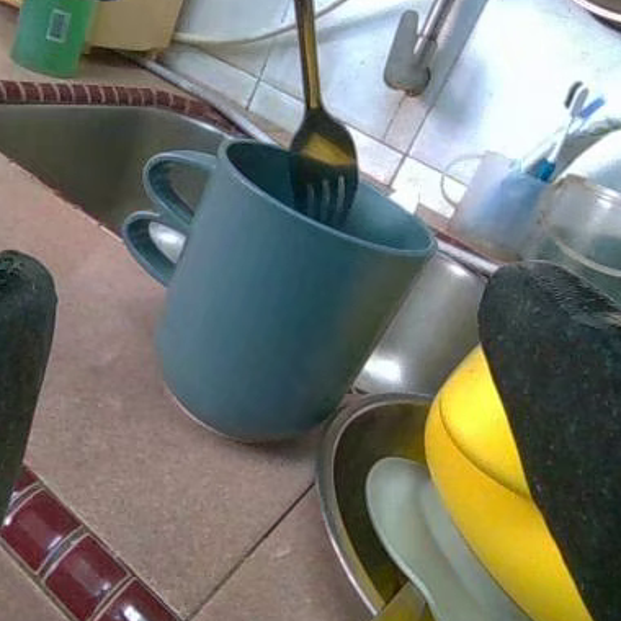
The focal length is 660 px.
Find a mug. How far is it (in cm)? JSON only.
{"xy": [283, 299], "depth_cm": 21.8}
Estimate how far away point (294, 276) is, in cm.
21.4
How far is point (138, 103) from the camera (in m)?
0.669
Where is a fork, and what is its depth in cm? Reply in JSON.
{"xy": [322, 169], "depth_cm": 26.7}
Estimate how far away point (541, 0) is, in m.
0.599
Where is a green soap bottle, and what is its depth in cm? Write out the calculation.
Pixel: (58, 17)
Endpoints: (20, 12), (88, 29)
Size in the image = √((88 - 20)² + (29 - 12)²) = 70 px
True size ≈ 6.0 cm
Distance from the camera = focal length · true size / size in the image = 660 · 6.0 / 70 = 56.6 cm
